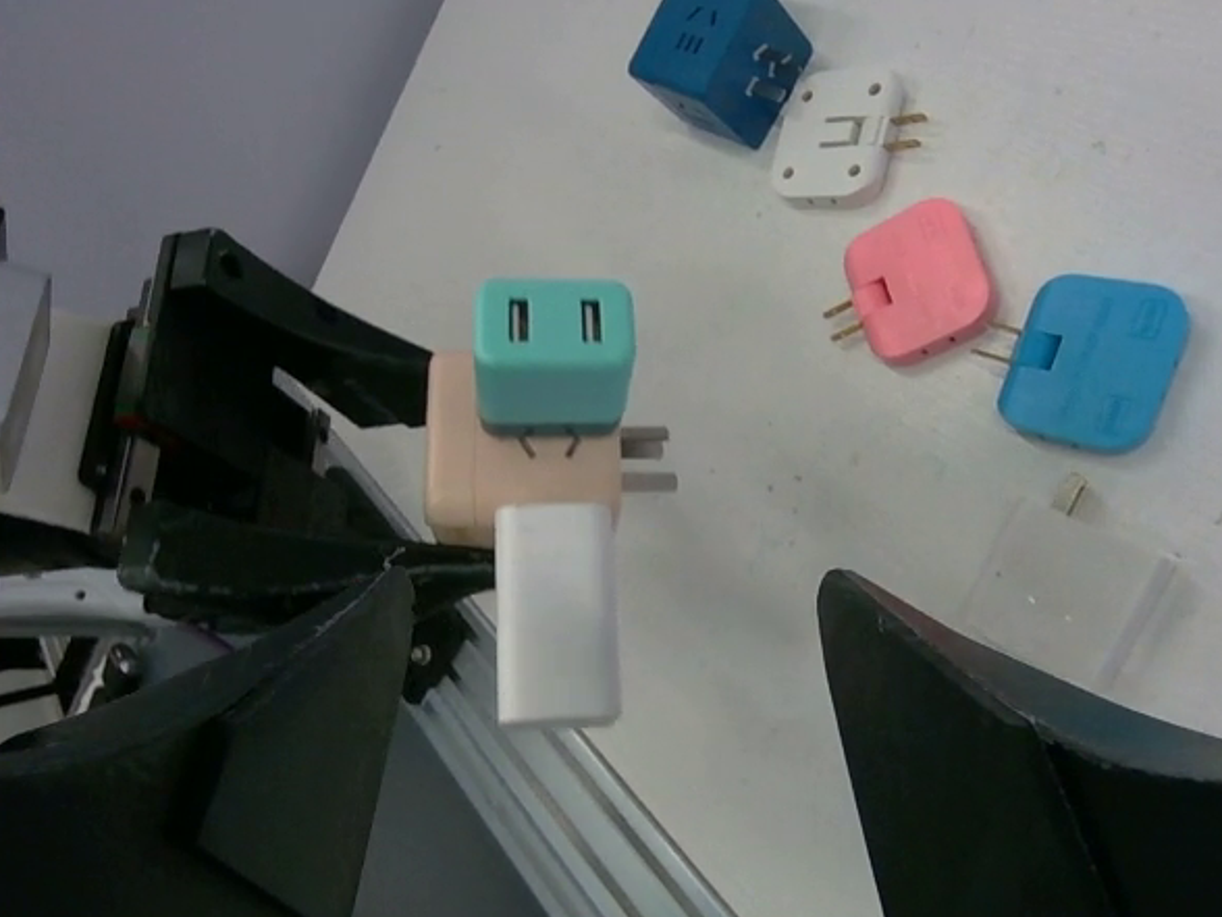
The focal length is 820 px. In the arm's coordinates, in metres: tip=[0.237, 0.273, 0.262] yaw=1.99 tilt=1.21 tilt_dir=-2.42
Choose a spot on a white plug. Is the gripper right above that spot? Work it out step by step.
White plug: pixel (842, 119)
Where the gripper would land: (982, 640)
Error right in the image ~ -0.033 m
Error up in the image ~ 0.249 m
Image right, in the arm's axes = (cos(yaw), sin(yaw)) = (cos(1.99), sin(1.99)) = (-0.407, 0.913)
Image up, in the arm's axes = (-sin(yaw), cos(yaw)) = (-0.913, -0.407)
Move = error right * image right + error up * image up = -0.033 * (-0.407, 0.913) + 0.249 * (-0.913, -0.407) = (-0.214, -0.131) m
New position = tip + move = (0.237, 0.273) + (-0.214, -0.131) = (0.023, 0.142) m
Length of the move = sqrt((-0.214)**2 + (-0.131)**2) = 0.251 m
Lined up (within 0.02 m)? 0.251 >= 0.02, so no
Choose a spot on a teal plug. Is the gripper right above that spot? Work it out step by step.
Teal plug: pixel (555, 342)
Where the gripper would land: (982, 640)
Error right in the image ~ -0.033 m
Error up in the image ~ 0.064 m
Image right, in the arm's axes = (cos(yaw), sin(yaw)) = (cos(1.99), sin(1.99)) = (-0.407, 0.913)
Image up, in the arm's axes = (-sin(yaw), cos(yaw)) = (-0.913, -0.407)
Move = error right * image right + error up * image up = -0.033 * (-0.407, 0.913) + 0.064 * (-0.913, -0.407) = (-0.045, -0.056) m
New position = tip + move = (0.237, 0.273) + (-0.045, -0.056) = (0.192, 0.217) m
Length of the move = sqrt((-0.045)**2 + (-0.056)**2) = 0.072 m
Lined up (within 0.02 m)? 0.072 >= 0.02, so no
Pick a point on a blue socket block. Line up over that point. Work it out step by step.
Blue socket block: pixel (722, 53)
Where the gripper would land: (982, 640)
Error right in the image ~ -0.072 m
Error up in the image ~ 0.275 m
Image right, in the arm's axes = (cos(yaw), sin(yaw)) = (cos(1.99), sin(1.99)) = (-0.407, 0.913)
Image up, in the arm's axes = (-sin(yaw), cos(yaw)) = (-0.913, -0.407)
Move = error right * image right + error up * image up = -0.072 * (-0.407, 0.913) + 0.275 * (-0.913, -0.407) = (-0.222, -0.178) m
New position = tip + move = (0.237, 0.273) + (-0.222, -0.178) = (0.015, 0.095) m
Length of the move = sqrt((-0.222)**2 + (-0.178)**2) = 0.285 m
Lined up before the move (within 0.02 m)? 0.285 >= 0.02, so no
